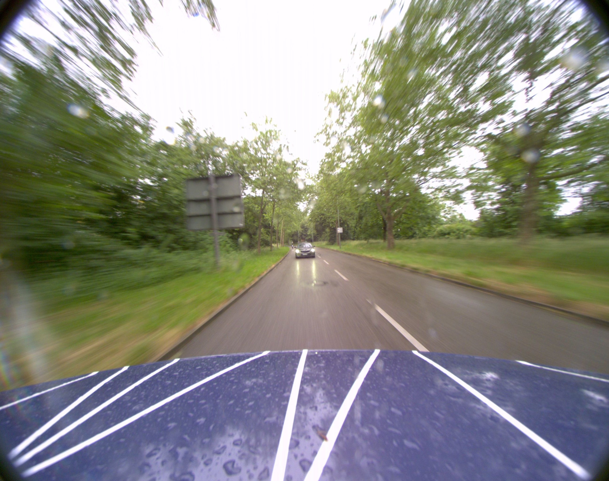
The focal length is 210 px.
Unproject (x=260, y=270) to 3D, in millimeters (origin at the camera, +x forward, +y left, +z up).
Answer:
(11227, 2386, -1443)

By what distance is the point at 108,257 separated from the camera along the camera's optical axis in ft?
27.4

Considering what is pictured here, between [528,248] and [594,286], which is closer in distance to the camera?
[594,286]

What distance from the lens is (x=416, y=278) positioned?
9.29 metres

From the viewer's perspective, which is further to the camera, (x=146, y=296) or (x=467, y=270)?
(x=467, y=270)

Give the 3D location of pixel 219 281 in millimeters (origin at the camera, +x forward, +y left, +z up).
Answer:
(7724, 3121, -1390)

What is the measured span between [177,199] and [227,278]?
25.3 ft

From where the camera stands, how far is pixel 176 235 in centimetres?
1249

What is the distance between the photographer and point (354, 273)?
35.9ft

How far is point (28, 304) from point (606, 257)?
1466cm

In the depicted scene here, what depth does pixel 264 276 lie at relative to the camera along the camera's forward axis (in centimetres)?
1029

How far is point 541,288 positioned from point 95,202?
39.8ft

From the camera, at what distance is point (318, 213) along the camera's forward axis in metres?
39.3

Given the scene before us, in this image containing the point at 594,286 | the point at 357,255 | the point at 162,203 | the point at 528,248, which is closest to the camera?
the point at 594,286

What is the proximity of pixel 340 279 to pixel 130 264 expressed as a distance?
8.59 meters

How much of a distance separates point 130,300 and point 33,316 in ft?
5.99

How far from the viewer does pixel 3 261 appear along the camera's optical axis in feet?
12.4

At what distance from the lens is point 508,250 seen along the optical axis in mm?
9915

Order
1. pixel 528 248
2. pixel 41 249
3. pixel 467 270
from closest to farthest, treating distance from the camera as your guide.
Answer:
pixel 41 249, pixel 467 270, pixel 528 248

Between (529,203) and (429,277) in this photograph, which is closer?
(429,277)

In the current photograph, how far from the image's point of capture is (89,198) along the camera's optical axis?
519 centimetres

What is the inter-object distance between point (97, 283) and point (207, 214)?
15.6ft

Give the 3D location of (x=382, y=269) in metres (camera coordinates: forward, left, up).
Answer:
(12.06, -4.32, -1.51)
